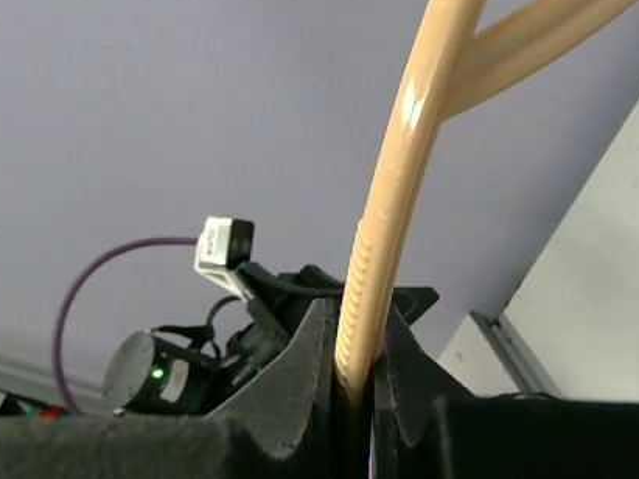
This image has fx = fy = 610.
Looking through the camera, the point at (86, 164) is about 74 centimeters away.
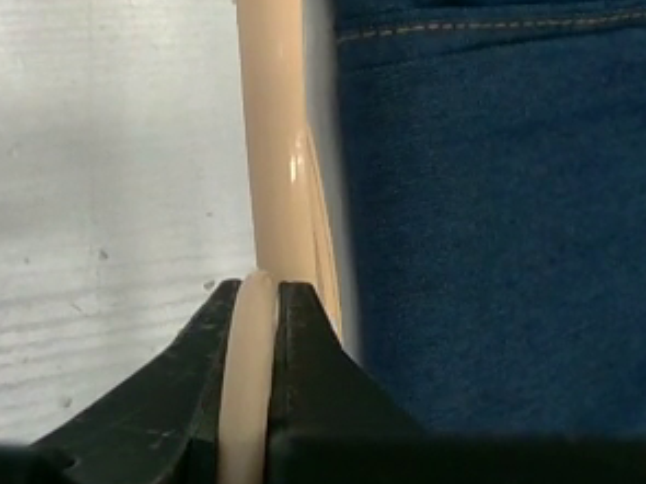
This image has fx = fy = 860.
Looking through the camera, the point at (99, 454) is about 8 centimeters away.
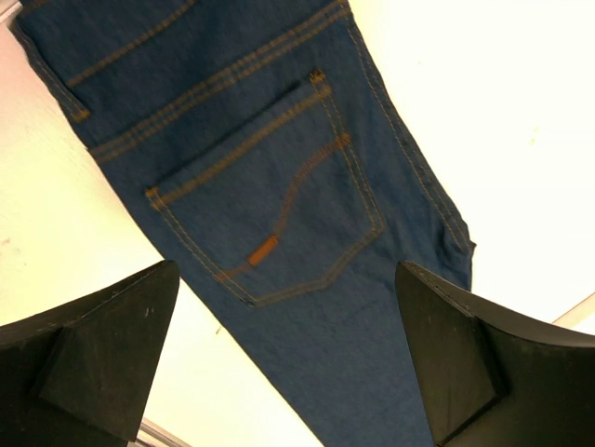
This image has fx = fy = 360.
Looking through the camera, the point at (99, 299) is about 10 centimeters away.
